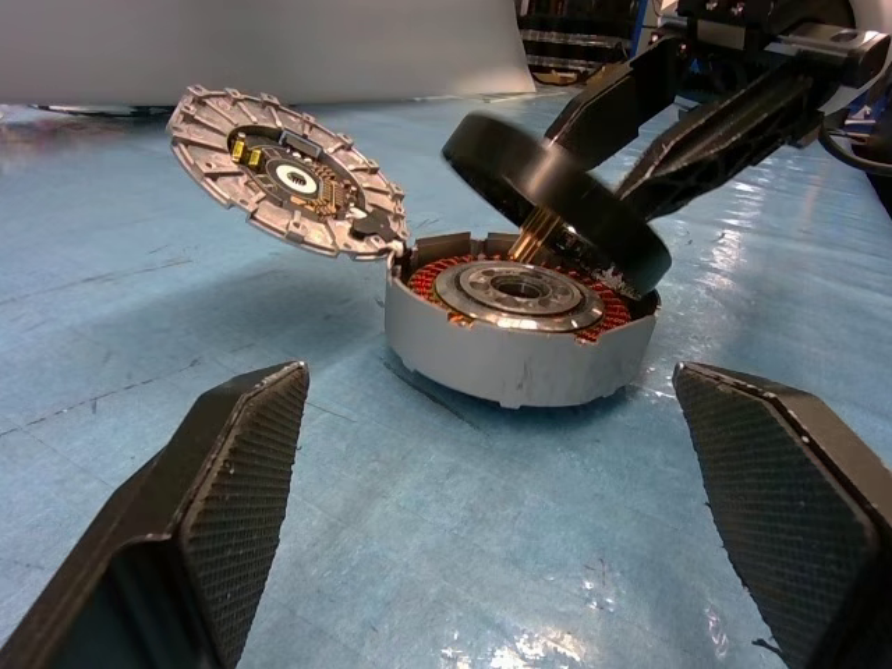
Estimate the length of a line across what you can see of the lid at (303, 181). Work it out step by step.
Actual size ≈ 8.9 cm
Endpoints: (175, 110), (406, 239)
Size in pixels = √((406 - 175)² + (239 - 110)²) = 265 px
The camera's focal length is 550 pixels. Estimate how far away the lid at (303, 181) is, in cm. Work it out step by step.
Depth = focal length × actual size / size in pixels = 550 × 8.9 / 265 = 18.5 cm
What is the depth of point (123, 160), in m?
0.405
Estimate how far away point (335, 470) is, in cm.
14.8
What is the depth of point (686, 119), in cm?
17.0
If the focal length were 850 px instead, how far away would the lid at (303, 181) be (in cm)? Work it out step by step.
Depth = focal length × actual size / size in pixels = 850 × 8.9 / 265 = 28.5 cm
